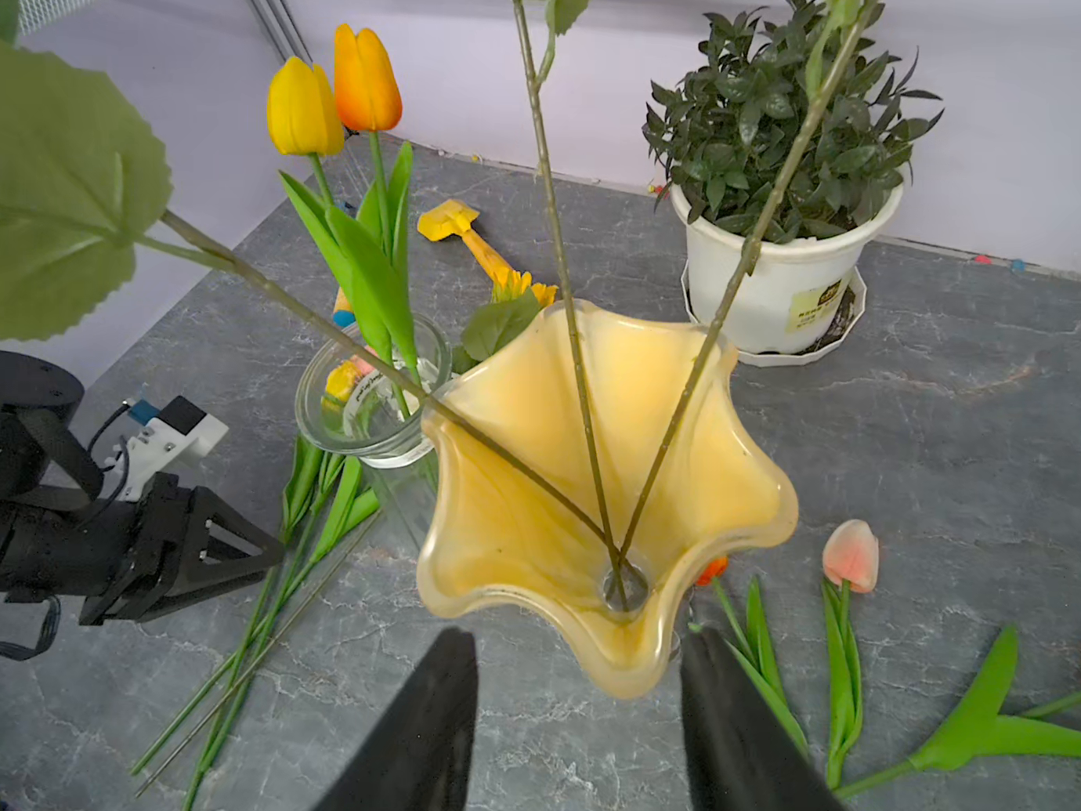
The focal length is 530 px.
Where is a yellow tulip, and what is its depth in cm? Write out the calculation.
Pixel: (305, 128)
Edge pixels: (267, 119), (334, 99)
Span in the image = sqrt((334 - 267)^2 + (119 - 99)^2) = 70 px
True span: about 3.4 cm
Distance from the camera = focal length * true span / span in the image = 530 * 3.4 / 70 = 25.7 cm
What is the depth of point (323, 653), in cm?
39.8
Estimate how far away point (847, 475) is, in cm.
41.3
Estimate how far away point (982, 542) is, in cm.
37.2
